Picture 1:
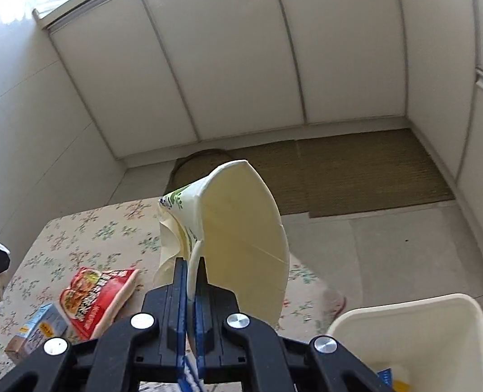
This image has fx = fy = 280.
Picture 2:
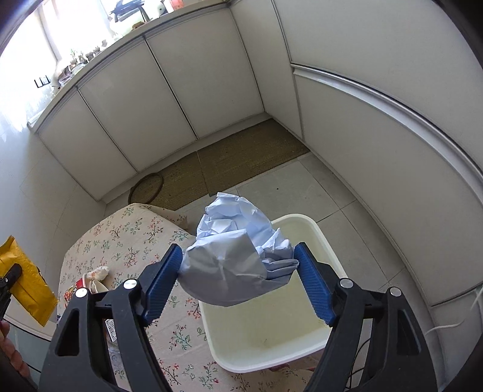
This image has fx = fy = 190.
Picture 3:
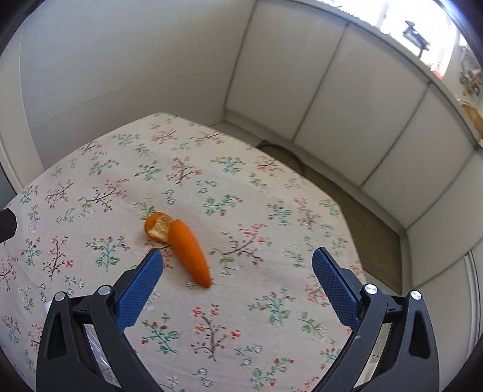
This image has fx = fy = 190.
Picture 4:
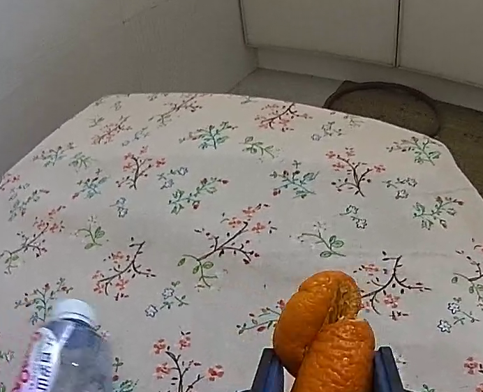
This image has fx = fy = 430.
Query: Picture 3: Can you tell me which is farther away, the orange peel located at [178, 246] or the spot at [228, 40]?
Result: The spot at [228, 40]
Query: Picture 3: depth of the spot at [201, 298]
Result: 171mm
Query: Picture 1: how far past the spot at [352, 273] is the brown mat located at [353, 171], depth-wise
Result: 246mm
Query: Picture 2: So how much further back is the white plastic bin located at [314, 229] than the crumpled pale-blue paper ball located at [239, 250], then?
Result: 191mm
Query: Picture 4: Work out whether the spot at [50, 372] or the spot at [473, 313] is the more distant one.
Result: The spot at [473, 313]
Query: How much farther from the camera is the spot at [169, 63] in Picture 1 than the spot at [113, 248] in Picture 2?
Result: 429mm
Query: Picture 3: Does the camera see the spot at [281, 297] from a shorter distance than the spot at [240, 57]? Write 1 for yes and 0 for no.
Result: 1
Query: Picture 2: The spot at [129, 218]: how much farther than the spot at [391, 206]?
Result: 127mm
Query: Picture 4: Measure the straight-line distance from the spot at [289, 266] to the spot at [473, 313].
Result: 133mm
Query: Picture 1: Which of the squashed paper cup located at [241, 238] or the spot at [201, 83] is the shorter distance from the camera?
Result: The squashed paper cup located at [241, 238]
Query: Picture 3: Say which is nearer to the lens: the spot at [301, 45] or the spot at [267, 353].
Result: The spot at [267, 353]
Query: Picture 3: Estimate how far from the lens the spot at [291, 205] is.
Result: 280mm
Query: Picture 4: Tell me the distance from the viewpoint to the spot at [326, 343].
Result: 103mm
